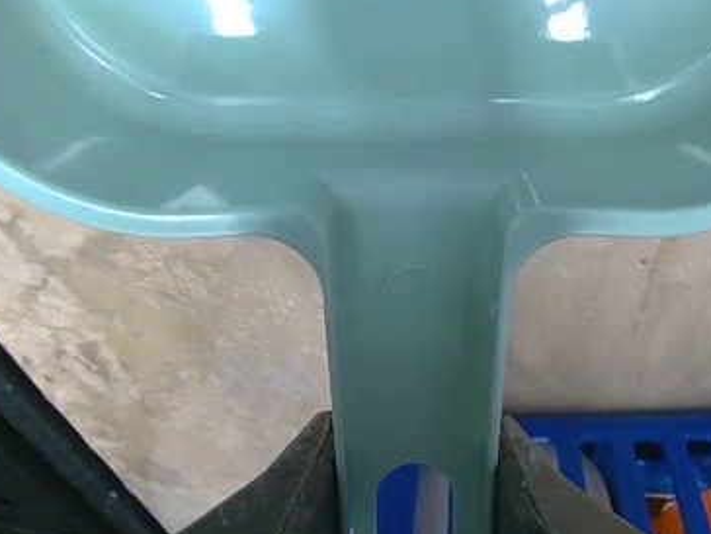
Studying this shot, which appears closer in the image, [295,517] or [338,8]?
[295,517]

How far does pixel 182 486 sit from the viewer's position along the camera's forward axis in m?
0.259

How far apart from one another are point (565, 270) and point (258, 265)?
0.075 meters

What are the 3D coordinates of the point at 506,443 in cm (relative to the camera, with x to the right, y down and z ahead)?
(2.5, 2.9, 12.2)

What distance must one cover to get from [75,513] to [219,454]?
0.058 m

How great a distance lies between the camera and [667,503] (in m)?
0.198

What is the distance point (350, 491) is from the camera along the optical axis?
0.398 feet

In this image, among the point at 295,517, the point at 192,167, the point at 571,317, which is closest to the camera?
the point at 295,517

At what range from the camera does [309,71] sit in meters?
0.134

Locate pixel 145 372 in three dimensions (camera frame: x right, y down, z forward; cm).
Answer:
(-5.8, 3.0, 21.8)

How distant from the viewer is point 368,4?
13.0 centimetres

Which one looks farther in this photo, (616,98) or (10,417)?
(10,417)

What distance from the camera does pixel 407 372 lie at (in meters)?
0.117

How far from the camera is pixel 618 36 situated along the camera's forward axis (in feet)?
0.421

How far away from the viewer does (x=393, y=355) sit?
0.381 ft

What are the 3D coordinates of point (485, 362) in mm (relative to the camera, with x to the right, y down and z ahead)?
(20, 15, 115)

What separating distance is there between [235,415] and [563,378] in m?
0.098

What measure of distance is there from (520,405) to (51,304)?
131 mm

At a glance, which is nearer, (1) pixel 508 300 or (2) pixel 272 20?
(1) pixel 508 300

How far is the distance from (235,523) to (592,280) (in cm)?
12.6

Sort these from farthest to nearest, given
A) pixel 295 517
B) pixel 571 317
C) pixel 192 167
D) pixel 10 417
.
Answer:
pixel 10 417 → pixel 571 317 → pixel 192 167 → pixel 295 517

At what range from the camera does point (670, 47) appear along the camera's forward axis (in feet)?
0.420
